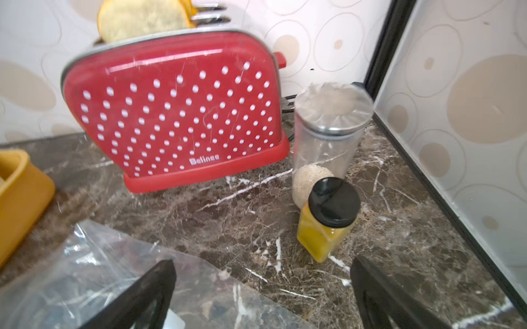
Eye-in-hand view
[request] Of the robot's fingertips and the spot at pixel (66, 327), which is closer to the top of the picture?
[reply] the robot's fingertips
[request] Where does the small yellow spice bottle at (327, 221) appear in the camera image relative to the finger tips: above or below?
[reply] above
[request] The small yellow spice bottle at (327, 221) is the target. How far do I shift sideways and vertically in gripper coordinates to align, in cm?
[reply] right: 5.5, down: 2.4
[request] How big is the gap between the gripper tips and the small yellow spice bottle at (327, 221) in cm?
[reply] 8.3
